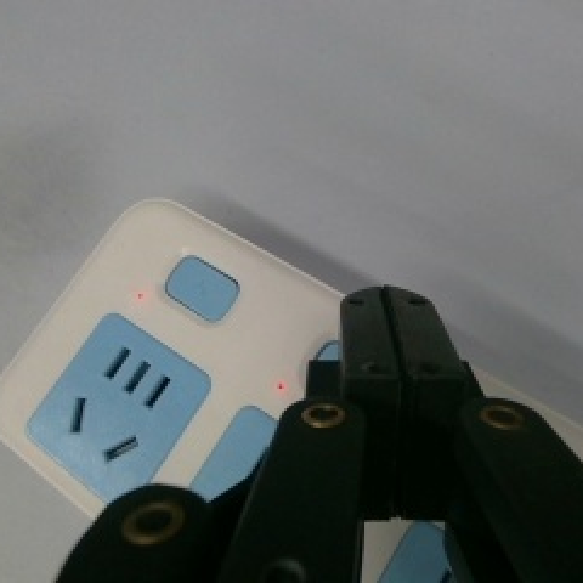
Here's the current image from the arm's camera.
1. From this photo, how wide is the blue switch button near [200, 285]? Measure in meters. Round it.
0.01 m
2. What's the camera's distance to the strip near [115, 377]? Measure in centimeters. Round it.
12 cm
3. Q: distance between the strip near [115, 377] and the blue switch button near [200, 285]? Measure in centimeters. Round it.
3 cm
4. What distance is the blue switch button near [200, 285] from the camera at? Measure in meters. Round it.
0.12 m
